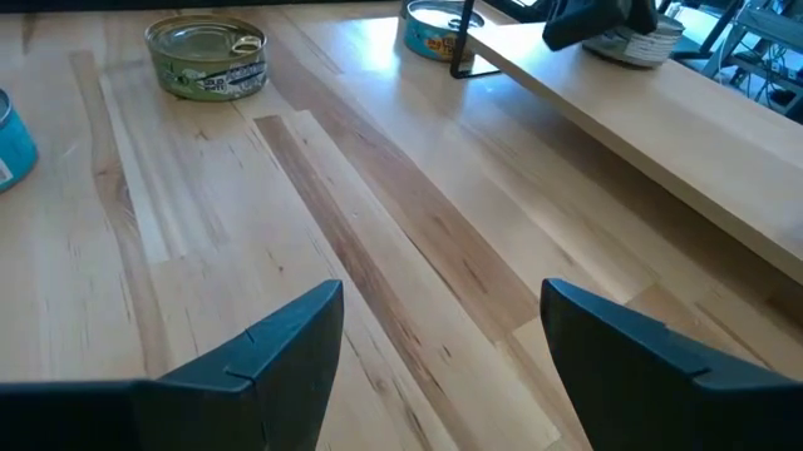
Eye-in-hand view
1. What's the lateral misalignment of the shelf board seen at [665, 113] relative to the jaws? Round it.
For the shelf board seen at [665, 113]: 0.19 meters to the right.
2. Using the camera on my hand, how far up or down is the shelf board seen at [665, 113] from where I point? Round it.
Roughly 0.03 meters up.
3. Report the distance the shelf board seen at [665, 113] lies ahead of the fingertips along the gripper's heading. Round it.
The shelf board seen at [665, 113] is 0.24 meters ahead.
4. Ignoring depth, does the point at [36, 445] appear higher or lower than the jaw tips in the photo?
In the photo, the point at [36, 445] appears lower than the jaw tips.
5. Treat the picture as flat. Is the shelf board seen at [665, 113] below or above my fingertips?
The shelf board seen at [665, 113] appears above the fingertips in the picture.
